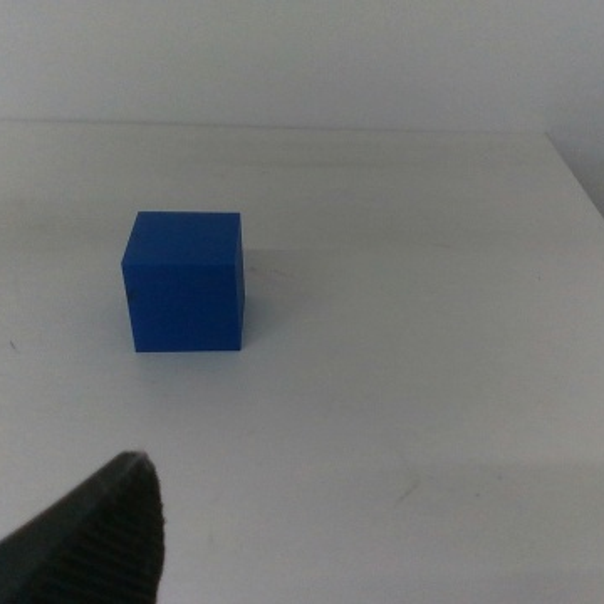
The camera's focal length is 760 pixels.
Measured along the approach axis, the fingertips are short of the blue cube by 9 inches.
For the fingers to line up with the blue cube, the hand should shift 4 inches to the left.
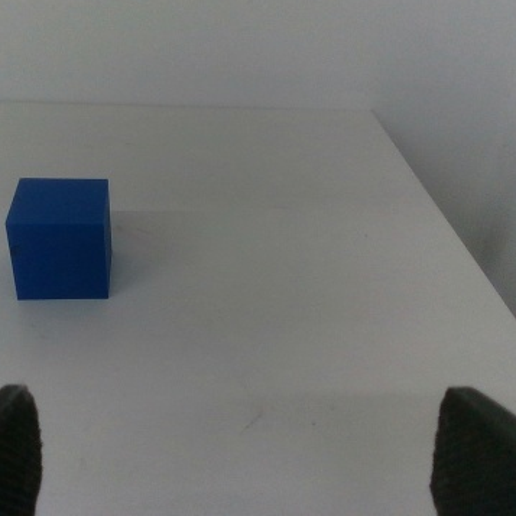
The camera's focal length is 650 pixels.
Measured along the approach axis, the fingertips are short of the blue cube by 9 inches.
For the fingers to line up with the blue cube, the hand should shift 3 inches to the left.
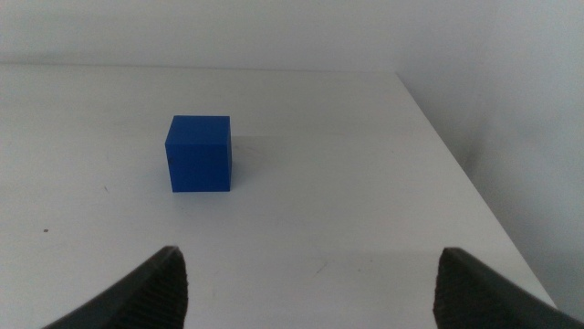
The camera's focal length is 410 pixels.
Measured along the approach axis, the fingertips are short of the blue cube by 9 inches.
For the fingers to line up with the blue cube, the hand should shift 3 inches to the left.
